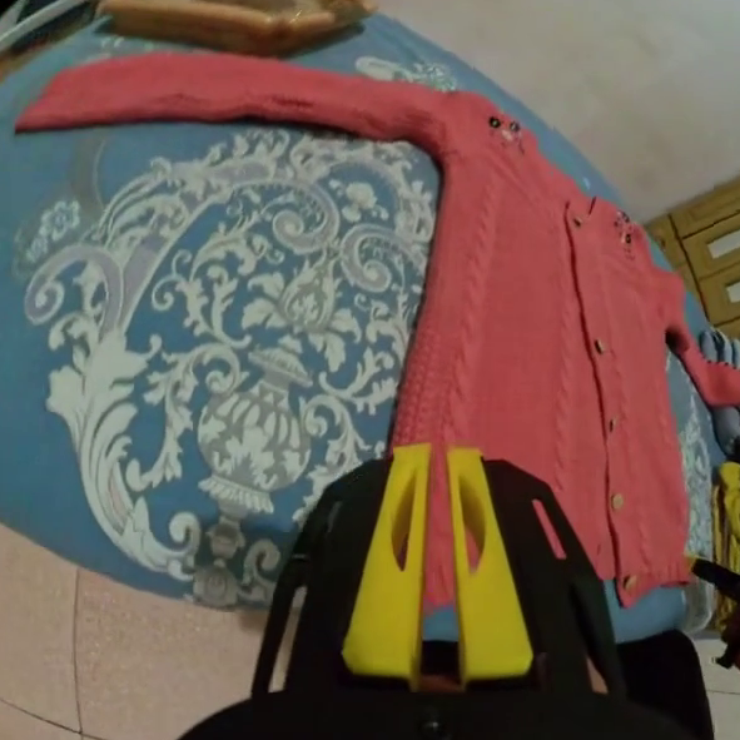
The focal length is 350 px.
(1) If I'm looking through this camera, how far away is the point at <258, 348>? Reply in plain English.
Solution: The point at <258, 348> appears at a camera distance of 27.4cm.
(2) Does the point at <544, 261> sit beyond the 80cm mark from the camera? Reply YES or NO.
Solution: NO
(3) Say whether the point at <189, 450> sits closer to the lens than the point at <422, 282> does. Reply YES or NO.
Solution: YES
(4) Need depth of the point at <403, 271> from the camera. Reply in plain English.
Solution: The z-distance from the camera to the point at <403, 271> is 37.1cm.
